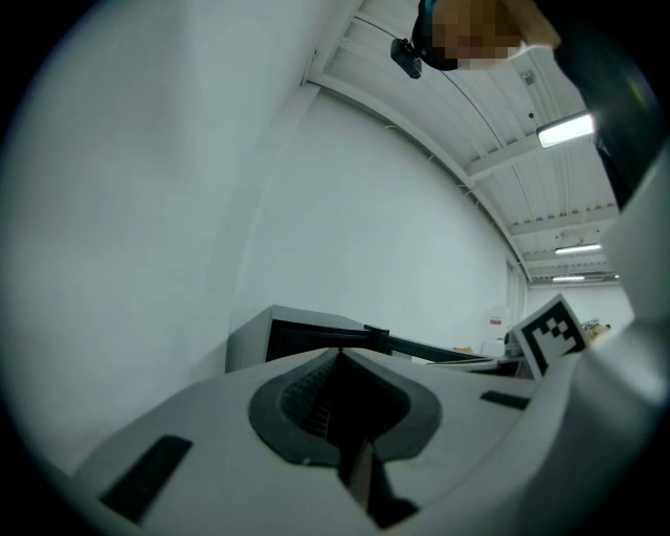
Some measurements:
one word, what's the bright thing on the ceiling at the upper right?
light

What distance is the point at x=464, y=190 from the camera at? A rough figure will do.
~1671 mm.

Find the distance between the point at x=428, y=249 and the camera. A rough figure will do.
~1219 mm.

What is the distance between the camera and the point at x=209, y=358? A rough figure will do.
~537 mm.

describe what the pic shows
A fisheye view from a pale gripper with dark pads, looking toward a white wall and beamed ceiling, with a black-and-white marker on the right and a person's blurred-out face or hand at the top.

I'm trying to tell which is farther from the camera, the point at x=449, y=251 or the point at x=297, y=332.
The point at x=449, y=251.

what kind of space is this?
indoor room with plain white walls

